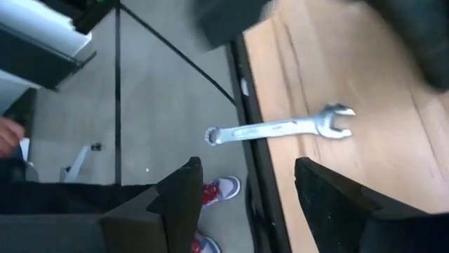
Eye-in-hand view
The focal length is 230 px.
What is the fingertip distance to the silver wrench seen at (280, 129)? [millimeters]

61

